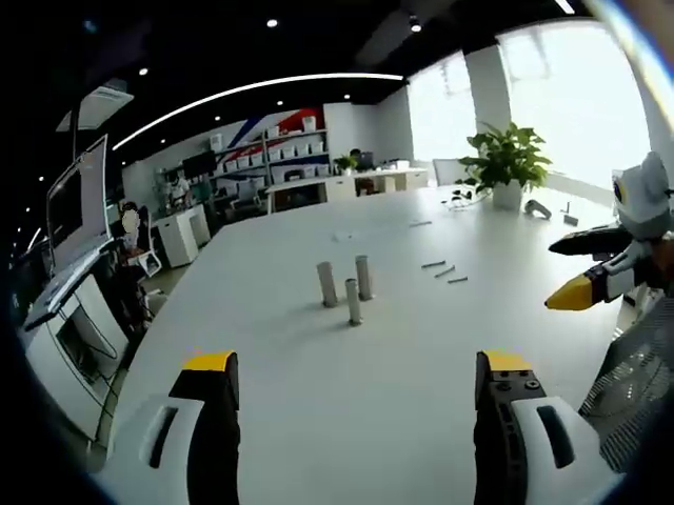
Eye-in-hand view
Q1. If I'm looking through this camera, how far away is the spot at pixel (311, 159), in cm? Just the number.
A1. 472.1

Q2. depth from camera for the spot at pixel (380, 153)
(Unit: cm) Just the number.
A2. 529.5

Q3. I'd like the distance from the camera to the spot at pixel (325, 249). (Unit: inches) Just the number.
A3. 20.6

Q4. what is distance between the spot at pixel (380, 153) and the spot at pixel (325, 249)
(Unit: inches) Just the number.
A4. 217.5

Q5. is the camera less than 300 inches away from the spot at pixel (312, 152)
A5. Yes

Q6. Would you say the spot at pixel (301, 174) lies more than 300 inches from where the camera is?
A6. No

